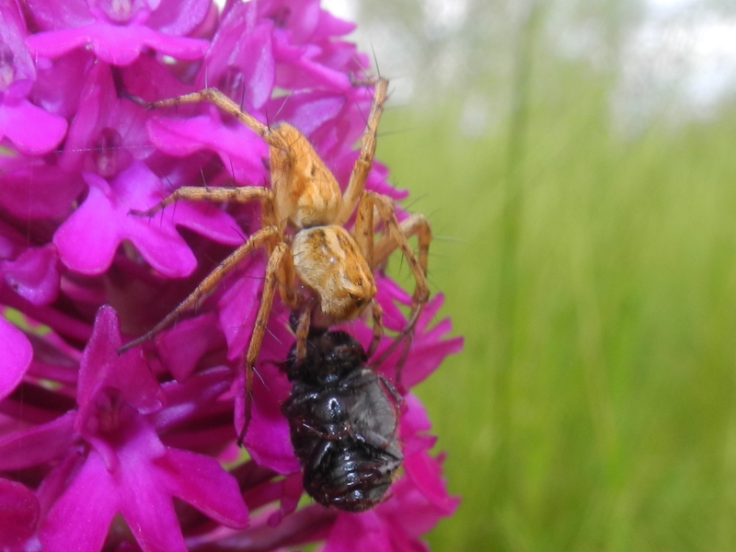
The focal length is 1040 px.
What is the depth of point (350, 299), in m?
0.04
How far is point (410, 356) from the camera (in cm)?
4.4
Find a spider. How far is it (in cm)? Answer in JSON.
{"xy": [309, 235], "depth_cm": 4.2}
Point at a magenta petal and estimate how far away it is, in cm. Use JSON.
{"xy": [145, 233], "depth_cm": 3.4}
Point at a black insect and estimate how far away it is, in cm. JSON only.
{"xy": [342, 422], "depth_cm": 3.6}
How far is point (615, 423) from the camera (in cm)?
4.9
